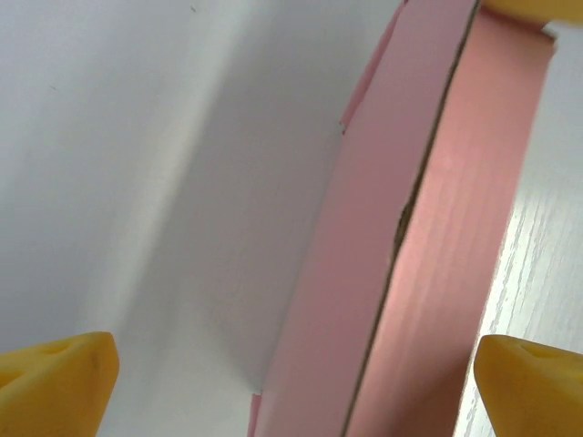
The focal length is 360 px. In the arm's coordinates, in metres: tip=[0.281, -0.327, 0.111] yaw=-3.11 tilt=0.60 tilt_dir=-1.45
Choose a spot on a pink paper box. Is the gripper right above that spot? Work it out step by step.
Pink paper box: at (428, 269)
Going straight down, the gripper lands at: (305, 315)
Offset right in the image ≈ 0.030 m
Offset up in the image ≈ 0.022 m
Image right, in the arm's axes = (cos(yaw), sin(yaw)) = (cos(-3.11), sin(-3.11)) = (-1.000, -0.032)
Image up, in the arm's axes = (-sin(yaw), cos(yaw)) = (0.032, -1.000)
Move = offset right × image right + offset up × image up = 0.030 × (-1.000, -0.032) + 0.022 × (0.032, -1.000) = (-0.029, -0.023) m
New position = tip + move = (0.281, -0.327) + (-0.029, -0.023) = (0.252, -0.350) m
Length of the move = √((-0.029)² + (-0.023)²) = 0.037 m
Lined up (within 0.02 m)? 0.037 ≥ 0.02, so no
